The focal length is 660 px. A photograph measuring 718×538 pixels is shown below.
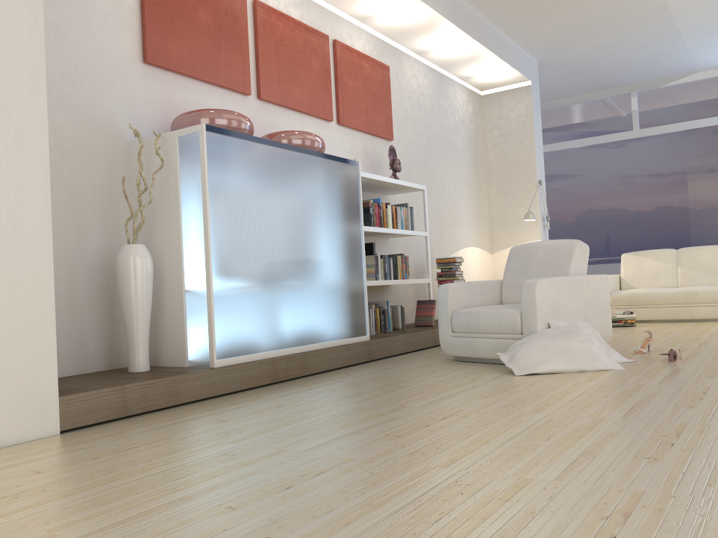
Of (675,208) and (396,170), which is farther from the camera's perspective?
(675,208)

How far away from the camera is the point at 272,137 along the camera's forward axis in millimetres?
4747

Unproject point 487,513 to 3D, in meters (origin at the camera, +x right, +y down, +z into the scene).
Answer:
(0.31, 0.60, 1.63)

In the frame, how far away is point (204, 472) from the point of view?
84.3 inches

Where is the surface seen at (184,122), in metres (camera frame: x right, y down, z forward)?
(-1.08, -0.90, 4.08)

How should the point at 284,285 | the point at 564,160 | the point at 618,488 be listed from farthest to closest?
1. the point at 564,160
2. the point at 284,285
3. the point at 618,488

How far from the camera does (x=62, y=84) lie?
379cm

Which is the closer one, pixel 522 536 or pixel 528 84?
pixel 522 536

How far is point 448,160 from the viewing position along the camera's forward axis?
8.23 metres

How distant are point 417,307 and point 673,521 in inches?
199

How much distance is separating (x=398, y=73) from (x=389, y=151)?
126 centimetres

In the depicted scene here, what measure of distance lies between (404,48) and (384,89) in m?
0.83

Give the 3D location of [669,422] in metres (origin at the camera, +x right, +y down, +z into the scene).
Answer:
(1.18, 0.58, 2.52)

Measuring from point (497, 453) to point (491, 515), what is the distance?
60 cm

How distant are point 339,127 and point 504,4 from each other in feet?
8.48

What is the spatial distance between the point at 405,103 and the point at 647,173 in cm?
1070

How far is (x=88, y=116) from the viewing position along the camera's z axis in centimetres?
392

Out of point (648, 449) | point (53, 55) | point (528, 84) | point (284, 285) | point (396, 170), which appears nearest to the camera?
point (648, 449)

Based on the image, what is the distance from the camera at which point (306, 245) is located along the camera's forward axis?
4.53 m

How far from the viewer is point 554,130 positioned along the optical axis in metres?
16.1

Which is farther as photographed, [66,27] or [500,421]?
[66,27]

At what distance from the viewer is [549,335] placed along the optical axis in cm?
416

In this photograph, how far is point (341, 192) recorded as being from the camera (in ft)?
16.2
